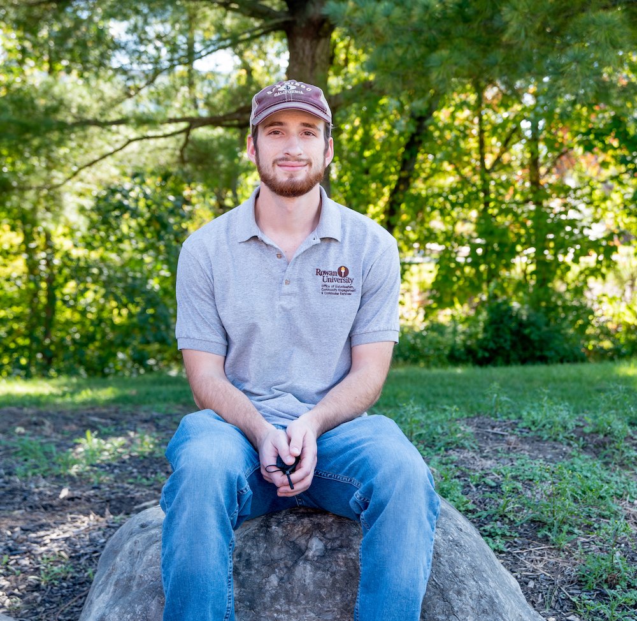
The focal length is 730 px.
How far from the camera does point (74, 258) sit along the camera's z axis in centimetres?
961

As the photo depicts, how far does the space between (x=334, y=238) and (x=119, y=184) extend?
22.6 ft

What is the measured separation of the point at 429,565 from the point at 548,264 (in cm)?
748

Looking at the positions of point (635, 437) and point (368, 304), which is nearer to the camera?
point (368, 304)

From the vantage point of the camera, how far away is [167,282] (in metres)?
9.56

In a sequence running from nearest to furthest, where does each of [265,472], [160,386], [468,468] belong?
[265,472] < [468,468] < [160,386]

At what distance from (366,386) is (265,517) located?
1.83ft

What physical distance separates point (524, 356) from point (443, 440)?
472 centimetres

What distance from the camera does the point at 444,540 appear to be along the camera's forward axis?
7.95 ft

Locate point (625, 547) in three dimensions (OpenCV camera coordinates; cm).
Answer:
(121, 94, 287)

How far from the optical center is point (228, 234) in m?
2.66

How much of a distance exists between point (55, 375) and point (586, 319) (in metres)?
6.70

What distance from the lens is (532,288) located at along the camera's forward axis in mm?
9250

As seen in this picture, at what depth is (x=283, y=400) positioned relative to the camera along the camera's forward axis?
97.4 inches

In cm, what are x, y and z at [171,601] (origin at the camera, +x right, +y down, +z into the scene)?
(-38, 75, 188)

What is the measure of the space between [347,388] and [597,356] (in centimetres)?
695

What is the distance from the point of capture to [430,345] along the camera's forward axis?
886 centimetres

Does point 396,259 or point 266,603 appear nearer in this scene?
point 266,603

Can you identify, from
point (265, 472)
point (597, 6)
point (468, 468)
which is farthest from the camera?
point (597, 6)

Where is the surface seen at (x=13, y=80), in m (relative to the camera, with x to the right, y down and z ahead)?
(-4.23, -3.18, 10.06)

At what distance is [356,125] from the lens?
10.3 metres

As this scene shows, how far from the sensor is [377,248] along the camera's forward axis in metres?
2.68

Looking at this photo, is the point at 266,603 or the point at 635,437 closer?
the point at 266,603
